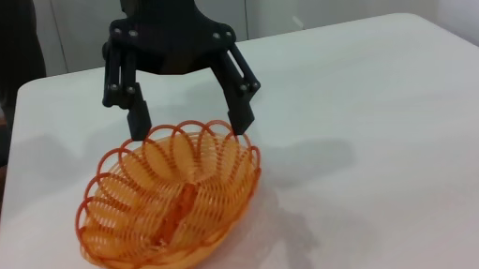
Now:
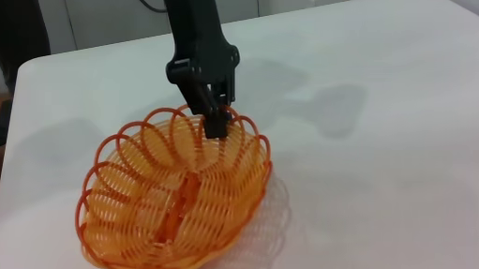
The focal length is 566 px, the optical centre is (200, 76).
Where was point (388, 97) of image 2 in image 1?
[374, 112]
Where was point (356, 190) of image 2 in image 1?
[344, 199]
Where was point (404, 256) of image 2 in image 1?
[390, 258]
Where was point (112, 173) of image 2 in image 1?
[113, 184]
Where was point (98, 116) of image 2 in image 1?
[97, 133]
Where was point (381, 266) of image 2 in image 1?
[368, 268]
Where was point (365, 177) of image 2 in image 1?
[352, 187]
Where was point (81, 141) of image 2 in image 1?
[80, 156]
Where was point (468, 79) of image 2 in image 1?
[448, 95]
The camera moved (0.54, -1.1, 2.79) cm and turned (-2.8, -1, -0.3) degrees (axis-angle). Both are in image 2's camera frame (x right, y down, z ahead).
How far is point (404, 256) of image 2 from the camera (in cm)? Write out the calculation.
Match in image 1: (390, 258)
Lens distortion: small
With the camera's turn undone = (390, 258) rotated by (2.8, 1, 0.3) degrees = (397, 230)
Disparity in y = 230 - 256 = -26 px
Pixels from centre = 230 - 76 = 154 px
Depth = (focal length * move down - pixels from centre * move ahead) / disparity = (566 * (-1.1) - 154 * 2.79) / (-26) = (-622.6 - 429.66) / (-26) = -1052.26 / (-26) = 40.5 cm
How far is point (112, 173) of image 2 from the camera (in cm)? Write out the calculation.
Match in image 1: (113, 184)
Lens distortion: small
With the camera's turn undone = (113, 184) rotated by (2.8, 1, 0.3) degrees = (123, 155)
Disparity in y = 155 - 173 = -18 px
Pixels from centre = 155 - 76 = 79 px
Depth = (focal length * move down - pixels from centre * move ahead) / disparity = (566 * (-1.1) - 79 * 2.79) / (-18) = (-622.6 - 220.41) / (-18) = -843.01 / (-18) = 46.8 cm
